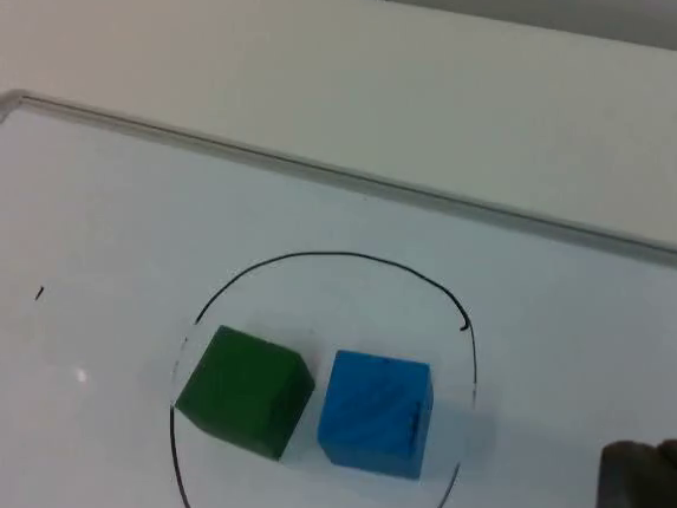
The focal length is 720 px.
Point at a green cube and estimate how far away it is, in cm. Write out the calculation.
Position in the image: (246, 391)
Edges: (197, 365), (300, 416)
Apparent size = sqrt((300 - 197)**2 + (416 - 365)**2) = 115 px
Actual size ~ 6.4 cm
Distance from the camera = focal length * actual size / apparent size = 720 * 6.4 / 115 = 40.1 cm
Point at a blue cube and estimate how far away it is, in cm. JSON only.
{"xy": [375, 412], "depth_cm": 35.4}
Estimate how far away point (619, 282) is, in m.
0.432
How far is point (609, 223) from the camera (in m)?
0.457
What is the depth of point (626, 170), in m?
0.475
